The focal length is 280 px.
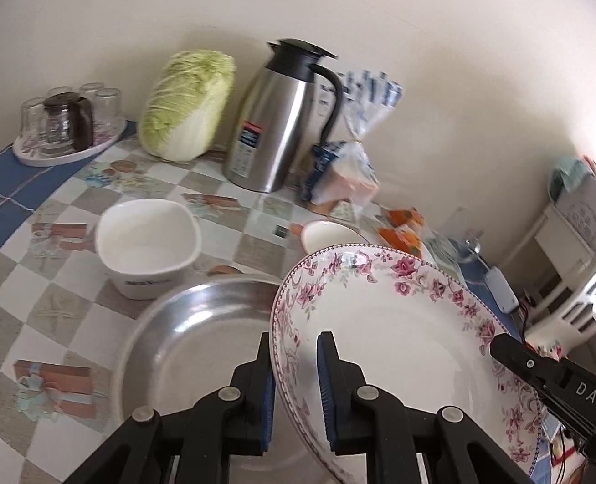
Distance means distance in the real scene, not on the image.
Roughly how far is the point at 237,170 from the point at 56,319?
375 mm

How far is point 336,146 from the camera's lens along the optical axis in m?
0.468

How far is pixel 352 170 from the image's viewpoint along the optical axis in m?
0.458

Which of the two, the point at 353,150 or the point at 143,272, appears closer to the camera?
the point at 143,272

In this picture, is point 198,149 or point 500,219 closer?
point 198,149

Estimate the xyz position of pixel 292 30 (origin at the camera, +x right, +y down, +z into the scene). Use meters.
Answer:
(-0.009, -0.422, 0.437)

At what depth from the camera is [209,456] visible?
4.8 centimetres

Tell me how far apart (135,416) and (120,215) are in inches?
10.71

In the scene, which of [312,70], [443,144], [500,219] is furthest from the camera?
[500,219]

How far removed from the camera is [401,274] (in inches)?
7.72

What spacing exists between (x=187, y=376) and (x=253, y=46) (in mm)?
571

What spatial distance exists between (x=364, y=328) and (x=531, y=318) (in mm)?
705

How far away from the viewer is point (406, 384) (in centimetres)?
14.4

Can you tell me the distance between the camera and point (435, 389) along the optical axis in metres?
0.146

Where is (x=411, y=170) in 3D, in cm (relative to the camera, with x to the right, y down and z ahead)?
(26.5, -17.1, 60.6)

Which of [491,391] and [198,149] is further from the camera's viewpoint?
[198,149]

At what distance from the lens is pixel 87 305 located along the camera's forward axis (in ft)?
0.753

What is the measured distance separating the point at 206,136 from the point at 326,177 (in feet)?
0.727

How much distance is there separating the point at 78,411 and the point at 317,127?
0.563m

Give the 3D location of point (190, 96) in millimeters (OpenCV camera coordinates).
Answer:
(-166, -233, 376)

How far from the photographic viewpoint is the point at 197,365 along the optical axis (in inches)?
8.30

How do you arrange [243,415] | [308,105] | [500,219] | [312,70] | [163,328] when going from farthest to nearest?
[500,219] → [308,105] → [312,70] → [163,328] → [243,415]

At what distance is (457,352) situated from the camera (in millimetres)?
170
